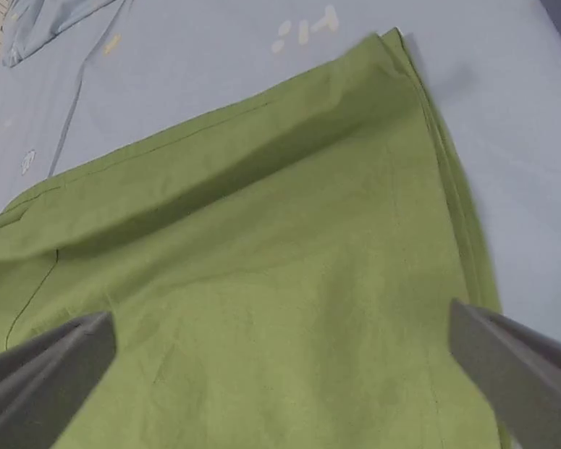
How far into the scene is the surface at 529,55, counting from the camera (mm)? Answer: About 146 millimeters
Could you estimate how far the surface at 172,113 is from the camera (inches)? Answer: About 11.1 inches
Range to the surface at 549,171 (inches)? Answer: About 5.3 inches
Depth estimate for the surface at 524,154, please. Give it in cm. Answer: About 14.1 centimeters
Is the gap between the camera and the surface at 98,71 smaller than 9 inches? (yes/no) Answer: No
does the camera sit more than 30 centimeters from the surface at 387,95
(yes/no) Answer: No
